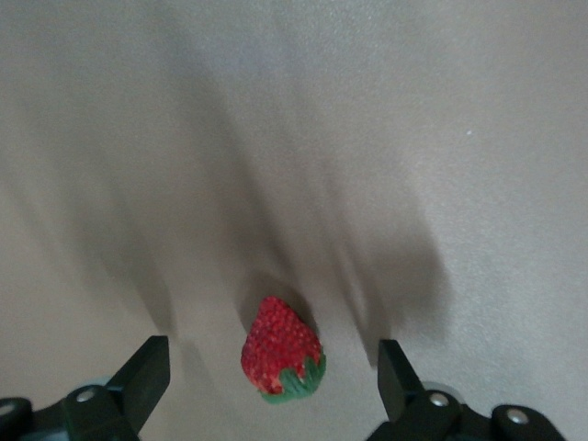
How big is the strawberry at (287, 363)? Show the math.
Actual size ≈ 3.5 cm
Opposite edges: (252, 326), (313, 391)
Size in pixels = √((313 − 252)² + (391 − 326)²) = 89 px
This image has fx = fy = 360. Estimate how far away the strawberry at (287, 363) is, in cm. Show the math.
Distance from the camera = focal length × actual size ÷ size in pixels = 360 × 3.5 ÷ 89 = 14.2 cm
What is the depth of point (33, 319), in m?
0.174
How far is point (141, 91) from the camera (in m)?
0.141
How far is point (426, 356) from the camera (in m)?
0.147
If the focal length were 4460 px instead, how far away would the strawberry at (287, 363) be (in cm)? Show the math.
Distance from the camera = focal length × actual size ÷ size in pixels = 4460 × 3.5 ÷ 89 = 175.4 cm
